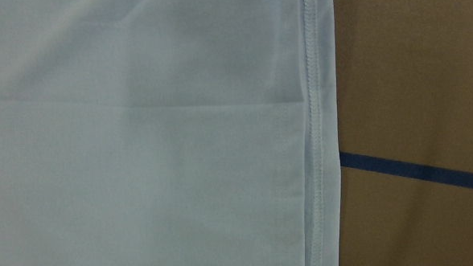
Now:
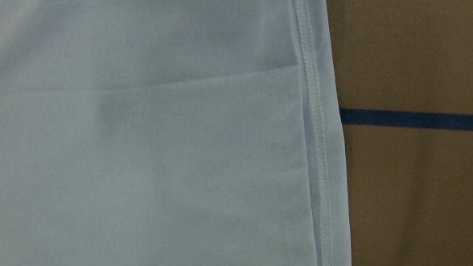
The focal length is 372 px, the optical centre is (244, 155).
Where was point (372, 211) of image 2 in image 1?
[360, 243]
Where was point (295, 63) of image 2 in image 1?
[301, 100]
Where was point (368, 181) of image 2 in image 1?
[359, 214]
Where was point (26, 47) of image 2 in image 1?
[56, 60]
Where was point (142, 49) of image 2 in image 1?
[162, 73]
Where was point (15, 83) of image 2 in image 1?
[42, 93]
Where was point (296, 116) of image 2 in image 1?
[298, 149]
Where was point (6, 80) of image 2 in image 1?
[34, 89]
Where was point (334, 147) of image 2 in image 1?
[330, 180]
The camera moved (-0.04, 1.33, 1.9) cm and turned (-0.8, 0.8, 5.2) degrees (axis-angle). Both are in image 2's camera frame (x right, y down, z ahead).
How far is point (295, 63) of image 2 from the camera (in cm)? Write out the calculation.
In image 1: (301, 100)
Lens distortion: small
Without the rotation = (301, 100) rotated by (0.8, -0.8, -5.2) degrees = (290, 90)
Shift in y = 90 - 63 = 27 px
Pixels from centre = 90 - 155 = -65 px
Depth = (focal length * move down - pixels from centre * move ahead) / shift = (372 * 1.33 - (-65) * 1.9) / 27 = (494.76 - (-123.5)) / 27 = 618.26 / 27 = 22.9 cm
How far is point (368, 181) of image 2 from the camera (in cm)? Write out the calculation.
In image 1: (359, 214)
Lens distortion: small
Without the rotation = (359, 214) rotated by (0.8, -0.8, -5.2) degrees = (358, 198)
Shift in y = 198 - 181 = 17 px
Pixels from centre = 198 - 155 = 43 px
Depth = (focal length * move down - pixels from centre * move ahead) / shift = (372 * 1.33 - 43 * 1.9) / 17 = (494.76 - 81.7) / 17 = 413.06 / 17 = 24.3 cm
